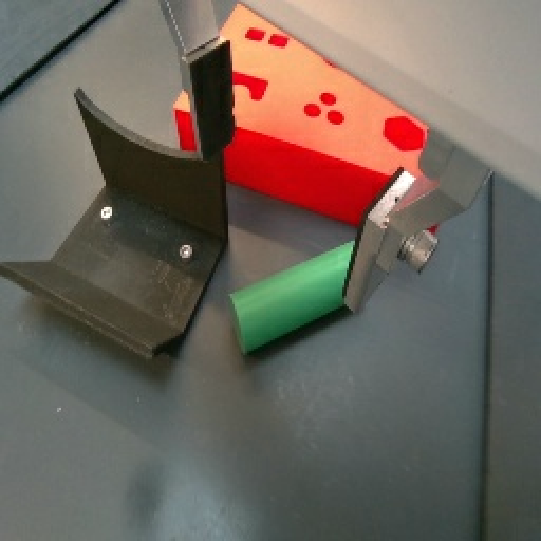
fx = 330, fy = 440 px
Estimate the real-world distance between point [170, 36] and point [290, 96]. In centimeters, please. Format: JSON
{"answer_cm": 22.3}
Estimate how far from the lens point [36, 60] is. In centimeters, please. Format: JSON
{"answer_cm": 37.3}
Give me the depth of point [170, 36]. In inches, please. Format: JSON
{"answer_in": 16.4}
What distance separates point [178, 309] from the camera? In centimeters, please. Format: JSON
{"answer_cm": 24.0}
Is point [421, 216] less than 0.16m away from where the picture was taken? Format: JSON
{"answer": true}
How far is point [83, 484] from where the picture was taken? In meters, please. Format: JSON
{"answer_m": 0.194}
